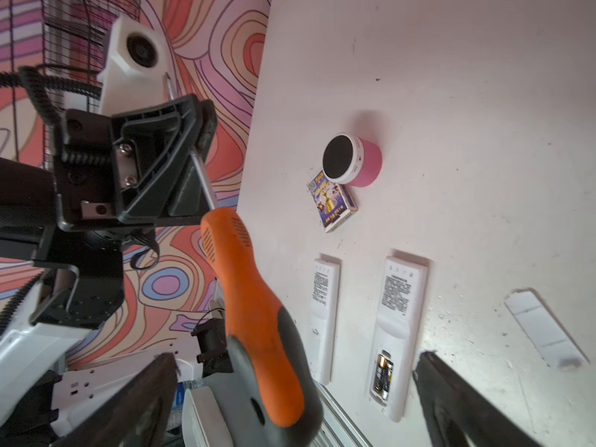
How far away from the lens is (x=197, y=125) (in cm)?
13.3

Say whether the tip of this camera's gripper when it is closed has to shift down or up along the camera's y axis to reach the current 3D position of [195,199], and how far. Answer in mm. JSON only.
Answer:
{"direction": "up", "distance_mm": 66}

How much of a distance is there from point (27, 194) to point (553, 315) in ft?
1.361

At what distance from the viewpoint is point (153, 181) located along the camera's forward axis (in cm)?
14.5

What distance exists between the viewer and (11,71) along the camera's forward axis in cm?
42.6

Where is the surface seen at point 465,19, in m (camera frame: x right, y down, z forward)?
(0.181, -0.206, 0.271)

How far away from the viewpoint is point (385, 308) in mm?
313

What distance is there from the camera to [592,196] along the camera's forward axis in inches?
7.78

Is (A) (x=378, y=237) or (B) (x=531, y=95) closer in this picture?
(B) (x=531, y=95)

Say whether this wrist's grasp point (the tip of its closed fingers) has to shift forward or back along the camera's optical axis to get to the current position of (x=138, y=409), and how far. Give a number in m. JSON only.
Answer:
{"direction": "back", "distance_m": 0.025}

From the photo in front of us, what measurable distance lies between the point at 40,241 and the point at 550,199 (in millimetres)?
416

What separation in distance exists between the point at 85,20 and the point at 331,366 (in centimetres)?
70.7

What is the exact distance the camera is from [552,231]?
214 mm

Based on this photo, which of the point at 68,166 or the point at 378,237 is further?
the point at 378,237

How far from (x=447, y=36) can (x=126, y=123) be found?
0.335 metres

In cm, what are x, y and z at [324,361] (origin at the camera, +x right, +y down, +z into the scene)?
(4.1, 20.2, 39.3)

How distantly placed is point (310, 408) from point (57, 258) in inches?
9.29

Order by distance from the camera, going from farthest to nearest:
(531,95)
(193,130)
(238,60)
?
(238,60) > (531,95) > (193,130)

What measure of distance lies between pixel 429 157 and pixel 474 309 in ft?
0.527

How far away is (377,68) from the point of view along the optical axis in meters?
0.354

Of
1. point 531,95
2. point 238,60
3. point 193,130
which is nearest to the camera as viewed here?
point 193,130

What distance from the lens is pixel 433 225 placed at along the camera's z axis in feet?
0.947

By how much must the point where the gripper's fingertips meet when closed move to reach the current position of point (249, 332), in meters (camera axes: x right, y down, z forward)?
(-0.017, -0.010, 0.004)

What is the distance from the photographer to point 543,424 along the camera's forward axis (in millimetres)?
213

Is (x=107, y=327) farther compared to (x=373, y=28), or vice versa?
(x=107, y=327)

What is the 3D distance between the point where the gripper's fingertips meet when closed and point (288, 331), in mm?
12

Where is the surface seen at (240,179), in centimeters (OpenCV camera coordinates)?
(-17.3, -12.1, 74.3)
